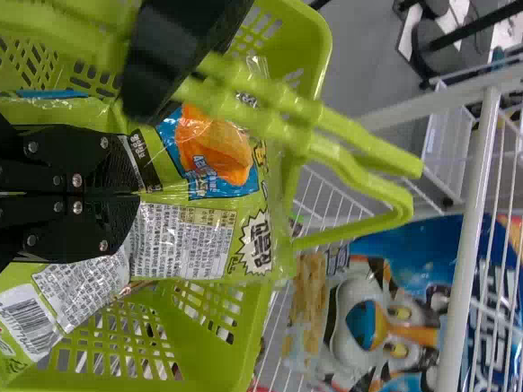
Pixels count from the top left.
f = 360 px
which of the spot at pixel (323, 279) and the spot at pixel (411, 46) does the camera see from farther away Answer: spot at pixel (411, 46)
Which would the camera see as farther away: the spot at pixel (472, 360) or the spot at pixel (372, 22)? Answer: spot at pixel (372, 22)
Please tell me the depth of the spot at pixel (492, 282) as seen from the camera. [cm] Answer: 35.4
